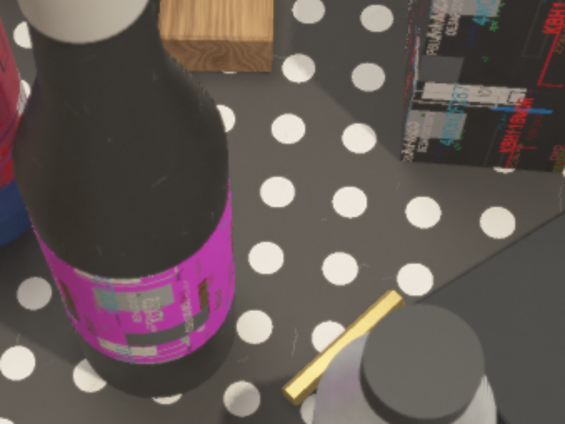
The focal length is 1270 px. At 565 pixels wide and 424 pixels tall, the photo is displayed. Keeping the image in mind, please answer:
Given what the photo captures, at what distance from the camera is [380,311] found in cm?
46.9

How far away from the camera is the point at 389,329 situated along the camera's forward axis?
0.321m

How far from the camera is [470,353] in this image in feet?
1.046

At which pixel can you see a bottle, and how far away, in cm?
(119, 149), 31.2 cm

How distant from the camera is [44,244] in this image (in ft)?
1.189

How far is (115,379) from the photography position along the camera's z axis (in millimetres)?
451
